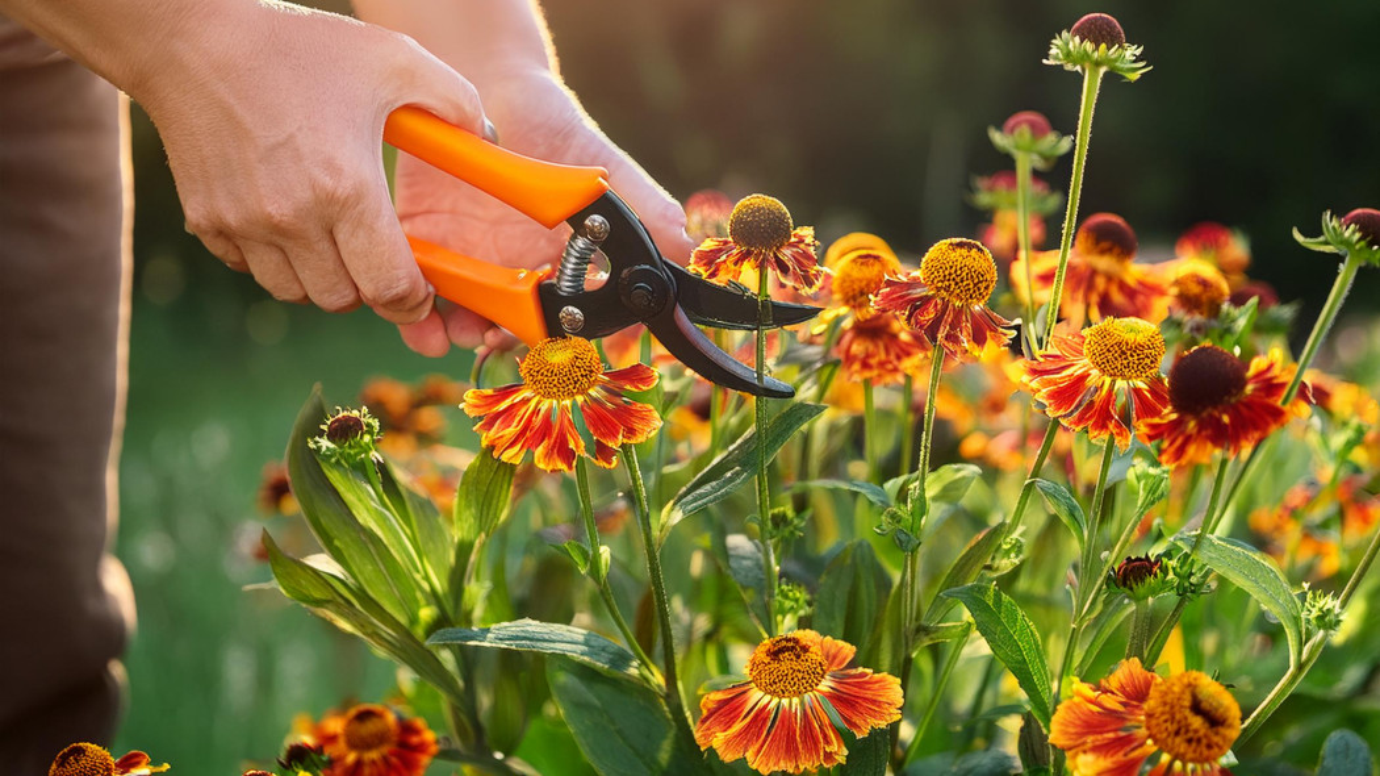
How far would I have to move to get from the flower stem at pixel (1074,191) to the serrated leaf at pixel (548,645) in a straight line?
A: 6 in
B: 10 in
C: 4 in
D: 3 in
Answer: B
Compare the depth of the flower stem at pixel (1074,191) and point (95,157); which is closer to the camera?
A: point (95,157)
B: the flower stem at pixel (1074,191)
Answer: B
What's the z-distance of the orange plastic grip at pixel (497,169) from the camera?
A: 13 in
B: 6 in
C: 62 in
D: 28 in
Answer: D
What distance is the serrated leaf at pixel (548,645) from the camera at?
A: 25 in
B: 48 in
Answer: A
